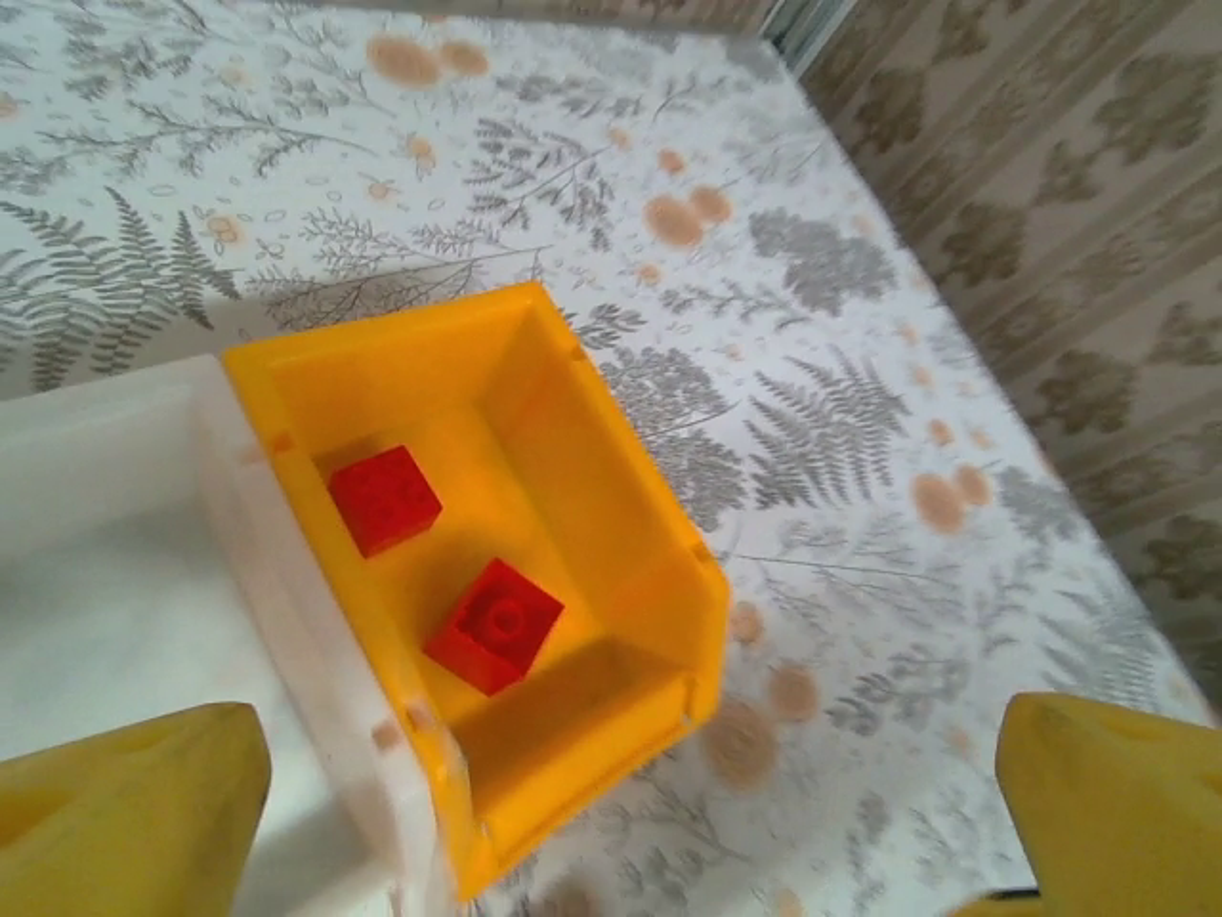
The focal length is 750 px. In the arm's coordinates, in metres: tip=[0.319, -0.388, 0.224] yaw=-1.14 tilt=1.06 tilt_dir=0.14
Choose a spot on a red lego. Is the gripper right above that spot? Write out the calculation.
Red lego: at (499, 625)
Where the gripper would land: (406, 821)
Gap right in the image ≈ 0.030 m
Gap up in the image ≈ 0.066 m
Image right, in the arm's axes = (cos(yaw), sin(yaw)) = (cos(-1.14), sin(-1.14)) = (0.418, -0.909)
Image up, in the arm's axes = (-sin(yaw), cos(yaw)) = (0.909, 0.418)
Move = gap right · image right + gap up · image up = 0.030 · (0.418, -0.909) + 0.066 · (0.909, 0.418) = (0.073, 0.000) m
Target = tip + move = (0.319, -0.388) + (0.073, 0.000) = (0.392, -0.388) m
Length of the move = √(0.073² + 0.000²) = 0.073 m
Lined up (within 0.02 m)? 0.073 ≥ 0.02, so no
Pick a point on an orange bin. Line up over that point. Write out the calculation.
Orange bin: at (482, 383)
Where the gripper would land: (406, 821)
Gap right in the image ≈ 0.018 m
Gap up in the image ≈ 0.174 m
Image right, in the arm's axes = (cos(yaw), sin(yaw)) = (cos(-1.14), sin(-1.14)) = (0.418, -0.909)
Image up, in the arm's axes = (-sin(yaw), cos(yaw)) = (0.909, 0.418)
Move = gap right · image right + gap up · image up = 0.018 · (0.418, -0.909) + 0.174 · (0.909, 0.418) = (0.166, 0.056) m
Target = tip + move = (0.319, -0.388) + (0.166, 0.056) = (0.485, -0.332) m
Length of the move = √(0.166² + 0.056²) = 0.175 m
Lined up before the move (within 0.02 m)? 0.175 ≥ 0.02, so no
